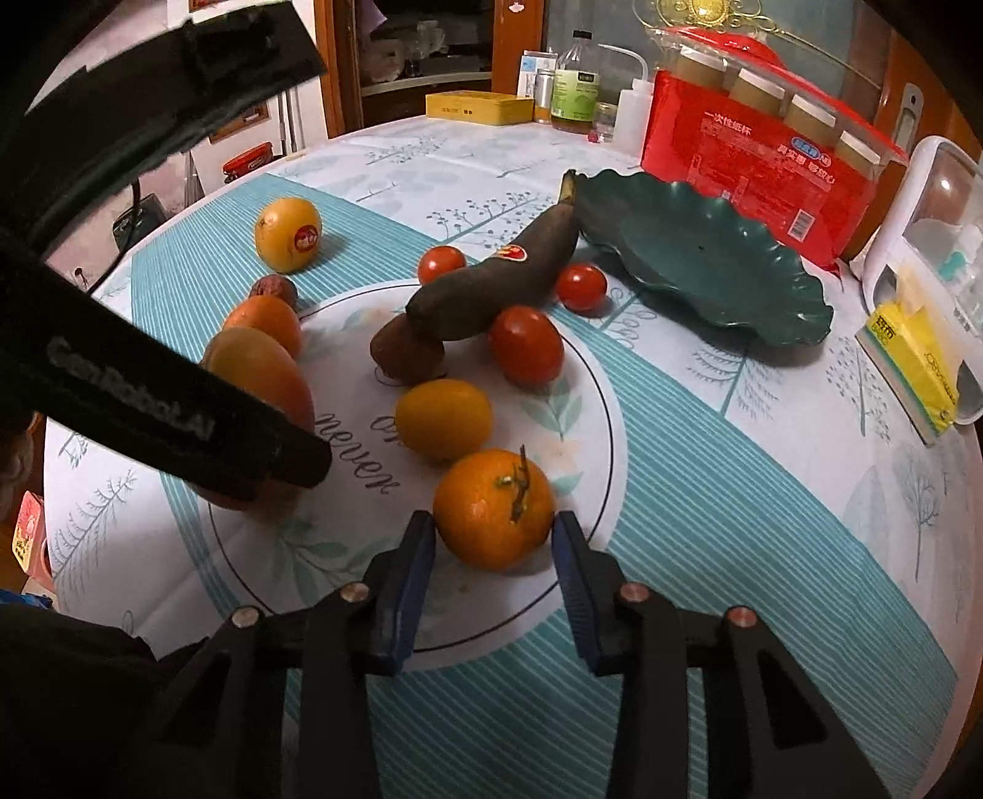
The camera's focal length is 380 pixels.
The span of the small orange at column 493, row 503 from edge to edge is 0.037 meters.
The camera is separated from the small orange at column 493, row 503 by 0.106 meters.
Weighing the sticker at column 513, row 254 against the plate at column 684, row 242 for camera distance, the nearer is the sticker.
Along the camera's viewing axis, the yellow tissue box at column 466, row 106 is 0.467 meters out.
